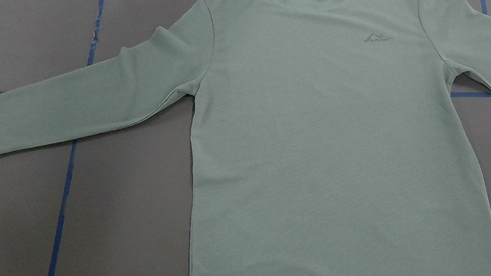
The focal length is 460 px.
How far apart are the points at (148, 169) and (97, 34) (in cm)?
31.4
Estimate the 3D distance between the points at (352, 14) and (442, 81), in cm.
23.5
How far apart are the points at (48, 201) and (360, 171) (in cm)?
55.9
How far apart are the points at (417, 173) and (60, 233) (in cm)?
63.4
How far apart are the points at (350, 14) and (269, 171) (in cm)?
38.0
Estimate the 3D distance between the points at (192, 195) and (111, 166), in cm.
16.5
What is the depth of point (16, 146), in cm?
85.0
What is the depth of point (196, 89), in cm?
88.4
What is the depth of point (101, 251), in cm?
79.1
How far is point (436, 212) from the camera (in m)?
0.82
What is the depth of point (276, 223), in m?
0.81
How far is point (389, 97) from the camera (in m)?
0.90
